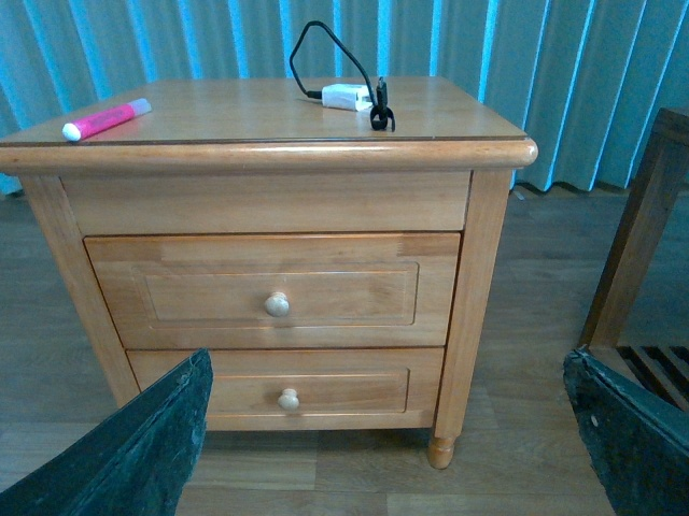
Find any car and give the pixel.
No car visible.
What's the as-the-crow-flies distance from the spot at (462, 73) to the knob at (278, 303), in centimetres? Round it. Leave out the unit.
124
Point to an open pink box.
Can't see any open pink box.
